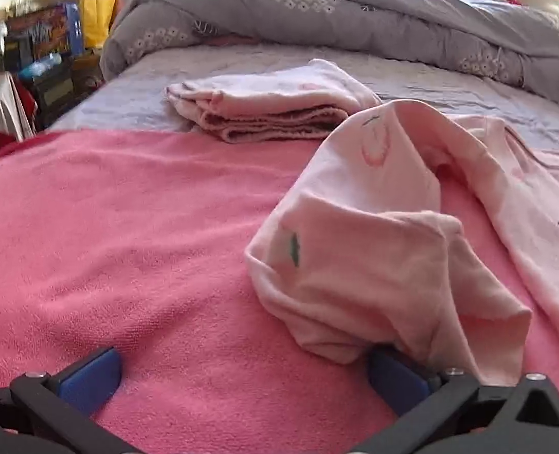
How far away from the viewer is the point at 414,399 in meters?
0.096

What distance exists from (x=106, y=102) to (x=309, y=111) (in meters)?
0.291

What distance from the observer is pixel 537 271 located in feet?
0.554

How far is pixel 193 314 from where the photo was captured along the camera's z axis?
15.5 centimetres

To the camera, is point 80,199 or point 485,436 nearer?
point 485,436

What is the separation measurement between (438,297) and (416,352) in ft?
0.063

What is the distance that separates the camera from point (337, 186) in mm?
231

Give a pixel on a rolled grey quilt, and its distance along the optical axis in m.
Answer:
[347,9], 0.753 m

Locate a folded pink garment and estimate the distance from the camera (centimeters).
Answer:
(271, 100), 31.0 centimeters

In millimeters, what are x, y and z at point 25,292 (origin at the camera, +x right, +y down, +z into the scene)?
(-120, 29, 152)

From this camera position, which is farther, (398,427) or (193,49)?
(193,49)

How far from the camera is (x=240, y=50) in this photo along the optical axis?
2.470 ft

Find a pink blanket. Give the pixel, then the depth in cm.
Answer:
[90,235], 19.8 cm

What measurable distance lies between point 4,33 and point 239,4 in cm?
111.7

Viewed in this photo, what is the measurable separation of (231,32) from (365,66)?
13.26 inches

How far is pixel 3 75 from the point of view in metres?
1.145

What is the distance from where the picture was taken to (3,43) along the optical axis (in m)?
1.123

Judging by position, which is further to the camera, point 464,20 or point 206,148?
point 464,20

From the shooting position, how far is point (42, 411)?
0.065 m

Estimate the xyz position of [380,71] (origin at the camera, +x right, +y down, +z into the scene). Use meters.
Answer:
(0.195, -0.296, 0.671)
